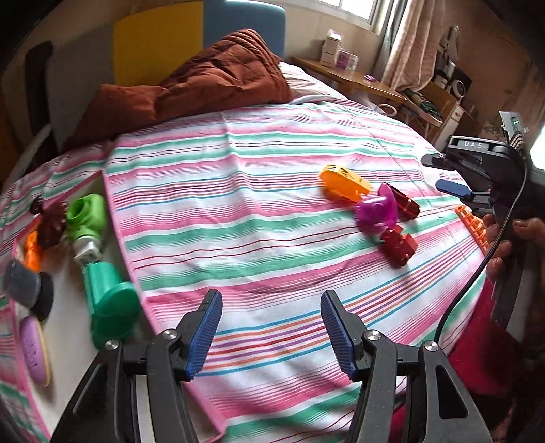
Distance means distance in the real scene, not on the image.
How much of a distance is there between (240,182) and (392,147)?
0.378 metres

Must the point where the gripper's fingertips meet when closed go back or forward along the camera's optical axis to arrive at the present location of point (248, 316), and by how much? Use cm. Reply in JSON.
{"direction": "forward", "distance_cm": 3.0}

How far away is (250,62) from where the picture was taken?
0.368m

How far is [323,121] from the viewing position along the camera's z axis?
38.4 centimetres

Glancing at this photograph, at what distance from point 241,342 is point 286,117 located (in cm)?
38.5

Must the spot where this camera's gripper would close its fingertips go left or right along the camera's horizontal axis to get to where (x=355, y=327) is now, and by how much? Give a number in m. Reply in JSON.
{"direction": "right", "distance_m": 0.037}

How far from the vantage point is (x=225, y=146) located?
28.5 cm

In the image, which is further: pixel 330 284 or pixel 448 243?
pixel 448 243

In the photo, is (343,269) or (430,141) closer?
(343,269)

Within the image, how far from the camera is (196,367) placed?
6.8 cm

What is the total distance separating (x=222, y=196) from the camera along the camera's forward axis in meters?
0.230

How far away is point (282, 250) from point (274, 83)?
1.331 feet

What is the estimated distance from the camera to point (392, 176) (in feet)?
1.049

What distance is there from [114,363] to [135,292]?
6.7cm

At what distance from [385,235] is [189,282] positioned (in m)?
0.209

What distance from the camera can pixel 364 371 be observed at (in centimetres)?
6.0

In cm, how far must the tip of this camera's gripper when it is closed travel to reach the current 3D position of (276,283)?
5.1

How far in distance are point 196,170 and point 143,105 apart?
0.195 metres

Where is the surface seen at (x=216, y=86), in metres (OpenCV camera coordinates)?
(-0.103, -0.286, 0.309)

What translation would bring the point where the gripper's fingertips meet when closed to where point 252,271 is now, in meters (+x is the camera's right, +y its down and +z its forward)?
(-0.016, -0.005, 0.054)

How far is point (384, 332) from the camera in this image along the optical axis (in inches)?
6.50

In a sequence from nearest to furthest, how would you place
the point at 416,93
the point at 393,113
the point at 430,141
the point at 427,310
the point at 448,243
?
the point at 427,310
the point at 448,243
the point at 393,113
the point at 416,93
the point at 430,141

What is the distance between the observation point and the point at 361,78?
2.626 feet

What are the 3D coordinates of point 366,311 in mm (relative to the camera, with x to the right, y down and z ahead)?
(91, 70, 176)

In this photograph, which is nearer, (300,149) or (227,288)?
(227,288)

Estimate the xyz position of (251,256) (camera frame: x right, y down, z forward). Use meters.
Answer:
(-0.018, 0.017, 0.193)

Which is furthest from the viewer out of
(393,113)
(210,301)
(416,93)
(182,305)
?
(416,93)
